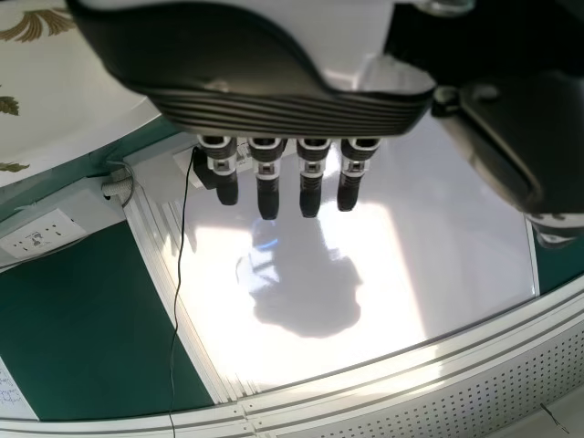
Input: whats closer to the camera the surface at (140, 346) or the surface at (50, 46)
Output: the surface at (50, 46)
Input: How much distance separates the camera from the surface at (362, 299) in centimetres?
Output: 62.1 centimetres
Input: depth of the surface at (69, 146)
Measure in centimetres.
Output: 30.7 centimetres
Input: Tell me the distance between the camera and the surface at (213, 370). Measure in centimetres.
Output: 64.1 centimetres
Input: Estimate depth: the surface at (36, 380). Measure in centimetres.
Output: 67.6 centimetres
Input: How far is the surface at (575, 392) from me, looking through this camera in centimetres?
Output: 64.7 centimetres
